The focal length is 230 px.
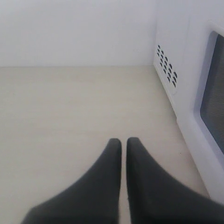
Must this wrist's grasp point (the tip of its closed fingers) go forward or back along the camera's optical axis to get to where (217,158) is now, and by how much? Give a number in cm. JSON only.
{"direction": "forward", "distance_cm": 15.7}

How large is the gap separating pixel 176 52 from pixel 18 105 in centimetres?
34.4

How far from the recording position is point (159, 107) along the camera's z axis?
489 mm

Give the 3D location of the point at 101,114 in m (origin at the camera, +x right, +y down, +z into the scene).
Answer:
(-0.022, 0.004, 0.474)

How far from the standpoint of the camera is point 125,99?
1.707 feet

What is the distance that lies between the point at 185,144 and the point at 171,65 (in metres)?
0.16

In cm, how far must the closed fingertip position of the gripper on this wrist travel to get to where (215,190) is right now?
21.3

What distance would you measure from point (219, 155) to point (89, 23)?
0.47 m

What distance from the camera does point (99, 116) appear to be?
46.6 cm

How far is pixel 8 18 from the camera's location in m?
0.59

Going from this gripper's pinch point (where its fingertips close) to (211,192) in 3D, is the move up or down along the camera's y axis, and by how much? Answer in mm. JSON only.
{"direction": "down", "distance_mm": 78}

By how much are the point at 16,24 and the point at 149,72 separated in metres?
0.37

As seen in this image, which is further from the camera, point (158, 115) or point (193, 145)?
point (158, 115)

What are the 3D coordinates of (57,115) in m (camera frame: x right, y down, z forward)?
(-0.110, 0.008, 0.471)

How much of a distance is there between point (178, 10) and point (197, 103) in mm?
187

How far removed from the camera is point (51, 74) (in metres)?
0.64

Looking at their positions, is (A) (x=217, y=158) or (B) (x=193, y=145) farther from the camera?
(B) (x=193, y=145)

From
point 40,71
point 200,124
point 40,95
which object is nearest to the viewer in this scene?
point 200,124

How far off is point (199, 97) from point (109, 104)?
21.6 centimetres

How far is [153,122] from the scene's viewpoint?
44.8 centimetres

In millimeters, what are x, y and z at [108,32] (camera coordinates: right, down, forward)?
(-9, -213, 609)

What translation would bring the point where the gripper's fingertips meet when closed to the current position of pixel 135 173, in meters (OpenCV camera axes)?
(0.000, -0.005, -0.038)

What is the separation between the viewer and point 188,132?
368 millimetres

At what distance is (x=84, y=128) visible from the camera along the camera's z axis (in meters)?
0.43

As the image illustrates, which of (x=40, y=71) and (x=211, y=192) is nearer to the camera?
(x=211, y=192)

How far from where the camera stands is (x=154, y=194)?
6.6cm

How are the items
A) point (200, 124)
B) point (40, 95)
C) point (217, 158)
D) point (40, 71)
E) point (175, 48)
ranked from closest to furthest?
point (217, 158) → point (200, 124) → point (175, 48) → point (40, 95) → point (40, 71)
